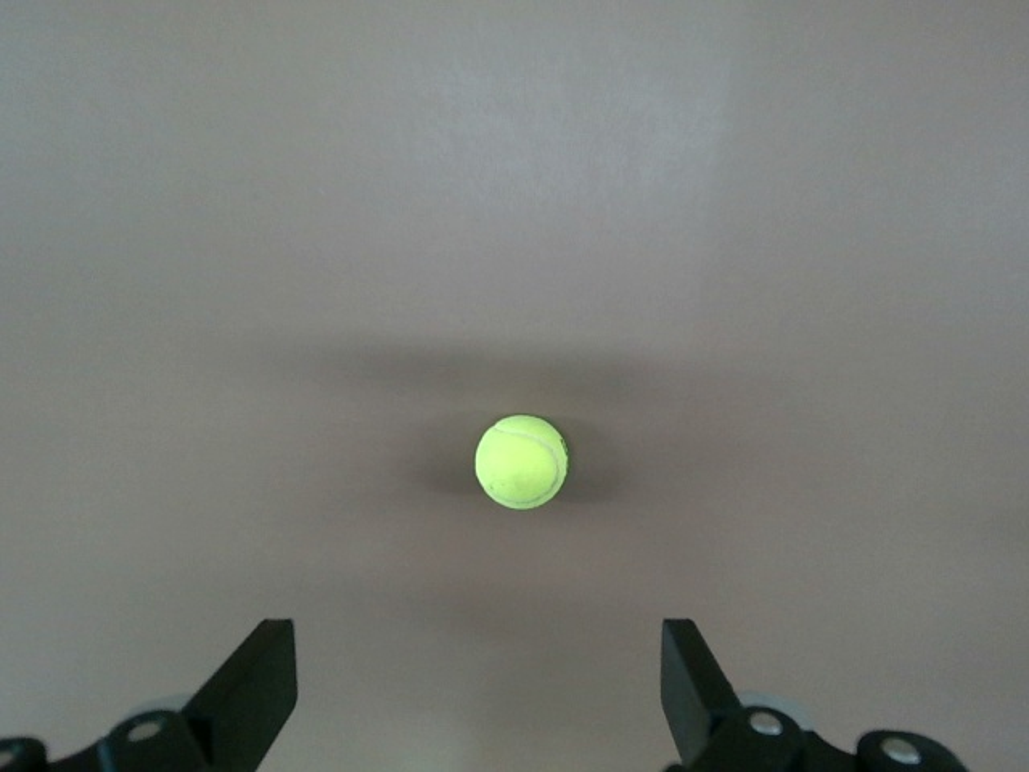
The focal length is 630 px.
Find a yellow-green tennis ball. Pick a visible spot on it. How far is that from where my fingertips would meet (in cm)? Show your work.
Where the fingertips would meet: at (480, 628), depth: about 16.4 cm
Yellow-green tennis ball: at (523, 454), depth: about 43.4 cm
Ahead = object depth - fingertip depth = 43.4 - 16.4 = 27.0 cm
Right of the fingertips: about 1.3 cm
Down from the fingertips: about -2.0 cm
Straight-line distance = sqrt(ahead^2 + right^2 + down^2) = sqrt(27.0^2 + 1.3^2 + (-2.0)^2) = 27.1 cm
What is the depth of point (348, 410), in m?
0.48
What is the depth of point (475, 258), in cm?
44.7
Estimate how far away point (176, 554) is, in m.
0.51
